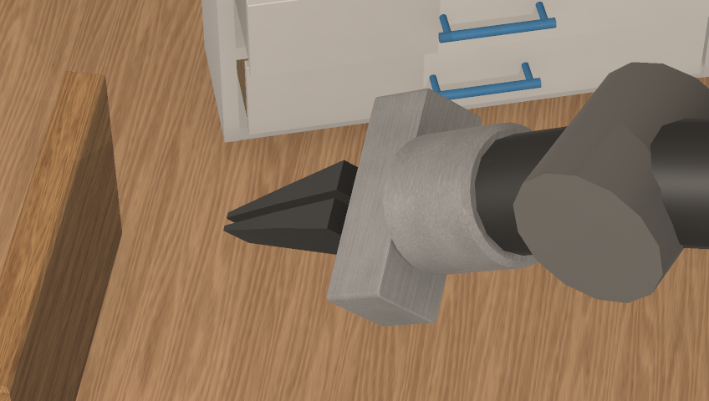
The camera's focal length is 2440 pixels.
The distance between the camera and point (151, 268) comes out to two hundred fifty-eight centimetres.
The camera is separated from point (657, 193) by one hundred four centimetres.
Looking at point (576, 271) and point (452, 276), the one further back is point (452, 276).
The actual distance between point (585, 158) and point (452, 276) is close to one hundred fifty-three centimetres.
